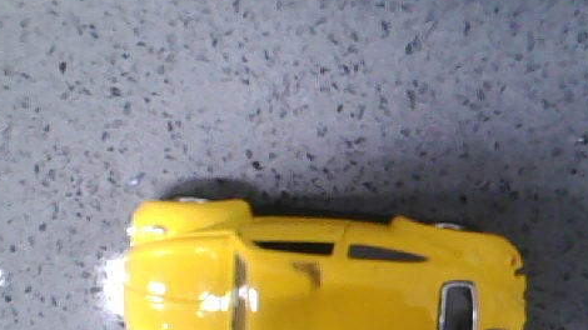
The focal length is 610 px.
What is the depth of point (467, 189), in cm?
16.7
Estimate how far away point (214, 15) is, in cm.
16.9
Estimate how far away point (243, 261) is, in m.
0.14
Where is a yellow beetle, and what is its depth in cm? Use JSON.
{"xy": [308, 309], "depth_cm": 13.7}
